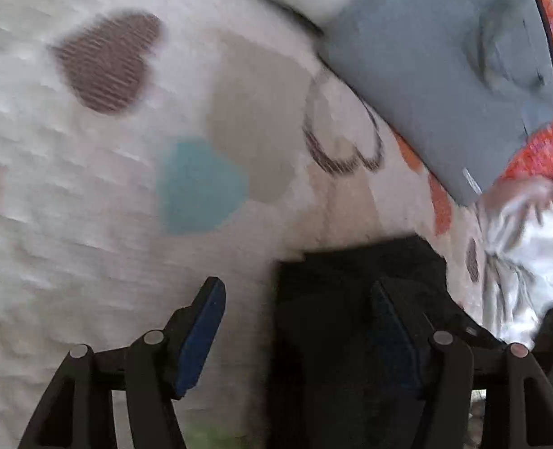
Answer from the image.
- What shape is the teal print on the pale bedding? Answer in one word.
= Heart
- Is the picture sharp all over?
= No, much of it is blurry
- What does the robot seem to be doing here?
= It seems to be handling a piece of dark fabric lying on the bedding.
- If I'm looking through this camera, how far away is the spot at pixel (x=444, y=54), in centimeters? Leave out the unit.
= 21.1
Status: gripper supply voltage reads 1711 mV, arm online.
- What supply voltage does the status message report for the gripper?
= 1711 mV
